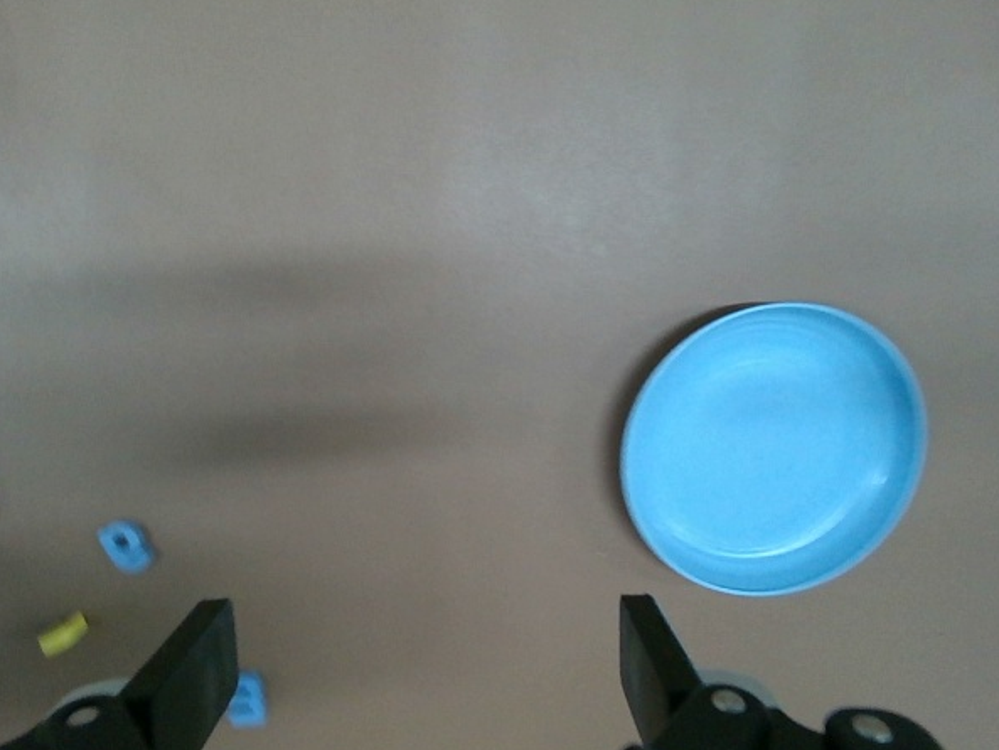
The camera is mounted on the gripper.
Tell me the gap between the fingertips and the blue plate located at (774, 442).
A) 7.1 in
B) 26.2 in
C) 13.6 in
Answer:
C
